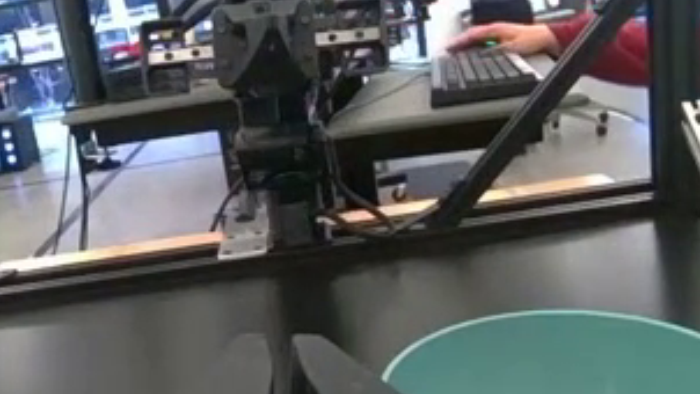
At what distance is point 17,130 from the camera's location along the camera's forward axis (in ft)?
17.784

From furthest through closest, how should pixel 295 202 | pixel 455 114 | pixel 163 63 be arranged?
pixel 455 114
pixel 295 202
pixel 163 63

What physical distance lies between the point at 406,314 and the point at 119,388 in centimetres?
23.9

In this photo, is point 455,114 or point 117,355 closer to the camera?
point 117,355

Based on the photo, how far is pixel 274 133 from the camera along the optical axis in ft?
2.321

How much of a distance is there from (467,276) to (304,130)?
19.8 centimetres

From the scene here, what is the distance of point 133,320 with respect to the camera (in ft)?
2.233

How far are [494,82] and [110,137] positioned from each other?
625mm

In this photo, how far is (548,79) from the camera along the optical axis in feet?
2.614

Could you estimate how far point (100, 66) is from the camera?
1.245 metres

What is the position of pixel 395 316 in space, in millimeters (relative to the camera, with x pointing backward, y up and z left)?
(-623, -98, -34)

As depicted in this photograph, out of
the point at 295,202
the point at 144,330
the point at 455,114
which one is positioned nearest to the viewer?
the point at 144,330

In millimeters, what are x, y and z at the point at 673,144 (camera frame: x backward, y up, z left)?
(-797, 49, -307)

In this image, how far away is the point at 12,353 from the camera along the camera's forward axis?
2.091ft

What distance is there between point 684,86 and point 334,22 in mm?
385

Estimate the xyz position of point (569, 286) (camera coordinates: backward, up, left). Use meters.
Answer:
(-0.649, -0.074, -0.175)

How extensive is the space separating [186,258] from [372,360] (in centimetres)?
33.3

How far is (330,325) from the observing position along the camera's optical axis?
62.2 centimetres

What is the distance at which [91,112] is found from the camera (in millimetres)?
1225

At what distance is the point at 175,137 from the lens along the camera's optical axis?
1220 millimetres

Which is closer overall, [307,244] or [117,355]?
[117,355]

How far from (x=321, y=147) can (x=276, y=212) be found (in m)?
0.084

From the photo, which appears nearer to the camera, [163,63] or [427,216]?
[163,63]
